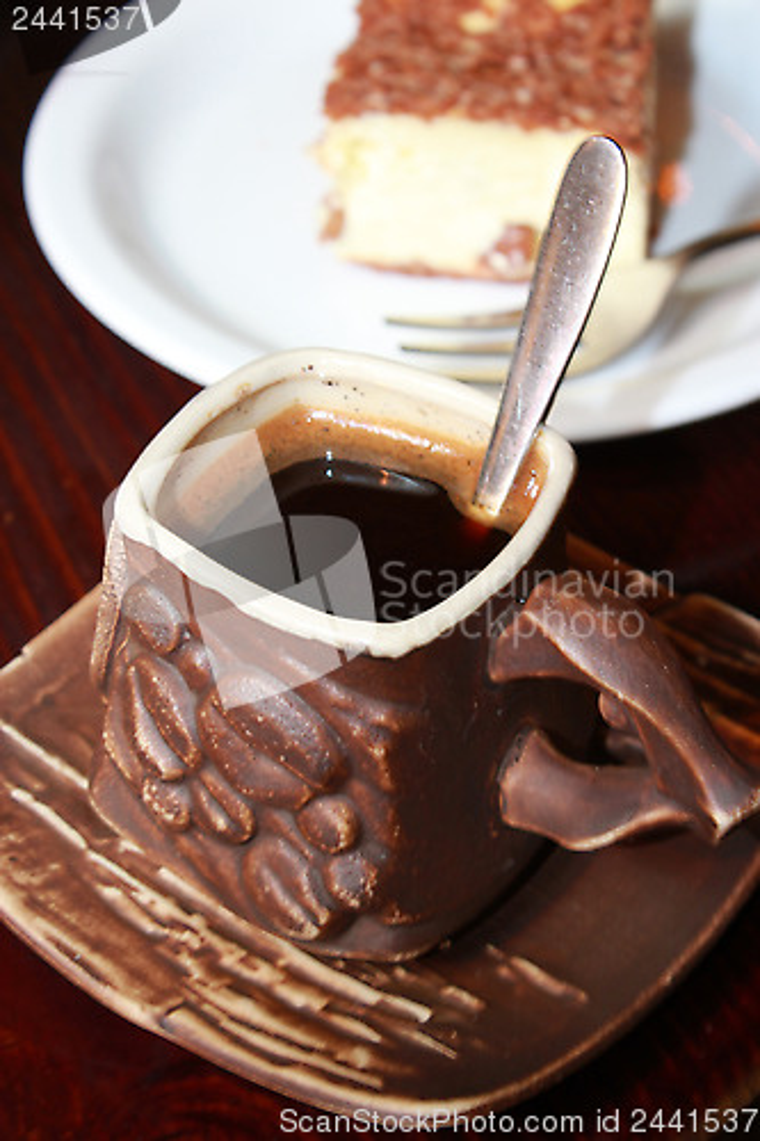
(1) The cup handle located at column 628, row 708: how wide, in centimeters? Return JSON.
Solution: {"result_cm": 3.3}
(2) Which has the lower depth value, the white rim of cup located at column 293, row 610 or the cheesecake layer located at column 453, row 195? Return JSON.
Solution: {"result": "white rim of cup"}
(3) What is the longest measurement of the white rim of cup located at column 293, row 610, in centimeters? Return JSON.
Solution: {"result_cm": 6.6}
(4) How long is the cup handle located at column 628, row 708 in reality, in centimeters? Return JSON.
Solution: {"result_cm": 4.7}
